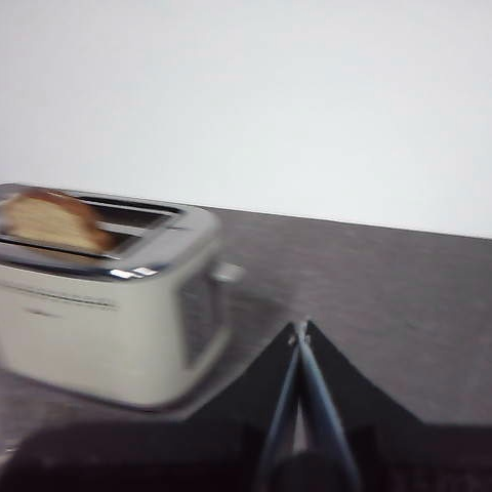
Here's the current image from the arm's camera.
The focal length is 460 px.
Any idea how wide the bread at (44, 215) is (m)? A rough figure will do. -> 0.05
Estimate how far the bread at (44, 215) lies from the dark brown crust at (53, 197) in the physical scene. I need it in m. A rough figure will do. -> 0.02
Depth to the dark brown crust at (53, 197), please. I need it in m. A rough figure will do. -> 0.43
